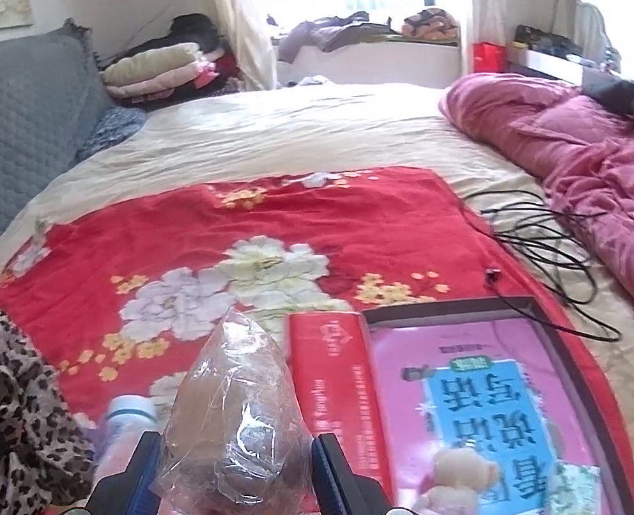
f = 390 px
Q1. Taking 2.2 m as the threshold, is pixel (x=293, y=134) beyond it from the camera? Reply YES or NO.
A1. NO

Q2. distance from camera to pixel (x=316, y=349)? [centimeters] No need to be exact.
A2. It's roughly 31 cm from the lens.

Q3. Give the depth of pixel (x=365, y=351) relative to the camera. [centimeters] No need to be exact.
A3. 31 cm from the camera.

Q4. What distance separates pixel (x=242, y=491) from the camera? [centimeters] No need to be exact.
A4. The camera is 9 cm from pixel (x=242, y=491).

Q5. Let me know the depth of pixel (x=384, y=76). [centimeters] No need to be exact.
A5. Roughly 280 cm.

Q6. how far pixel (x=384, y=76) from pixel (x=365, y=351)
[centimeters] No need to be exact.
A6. Close to 294 cm.

